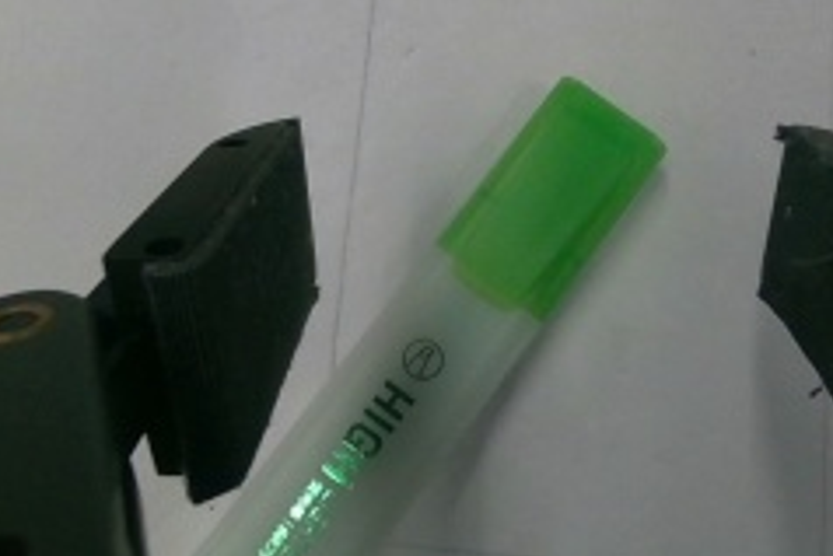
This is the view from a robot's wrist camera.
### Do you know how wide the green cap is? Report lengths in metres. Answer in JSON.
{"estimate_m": 0.022}

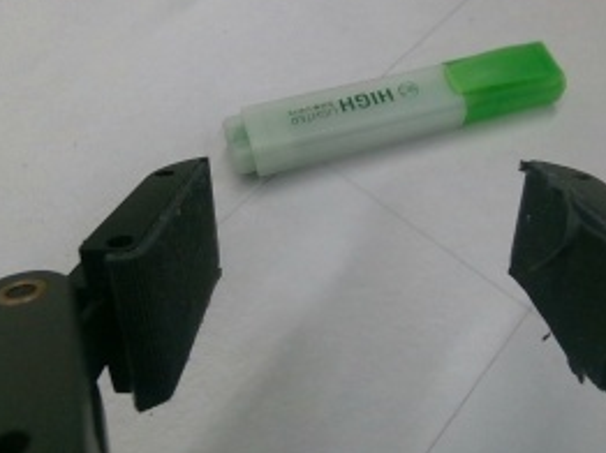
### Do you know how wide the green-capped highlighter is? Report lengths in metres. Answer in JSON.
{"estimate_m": 0.023}

